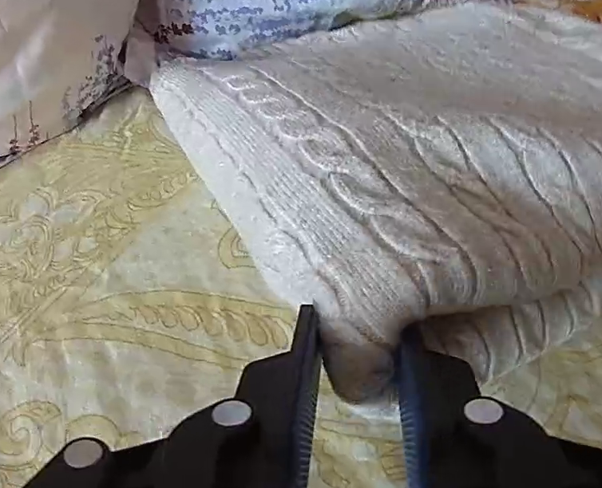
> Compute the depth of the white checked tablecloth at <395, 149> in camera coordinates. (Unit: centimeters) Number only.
Not in this picture
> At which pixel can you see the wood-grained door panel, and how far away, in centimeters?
Not in frame
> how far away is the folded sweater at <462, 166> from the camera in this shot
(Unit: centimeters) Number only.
14.8
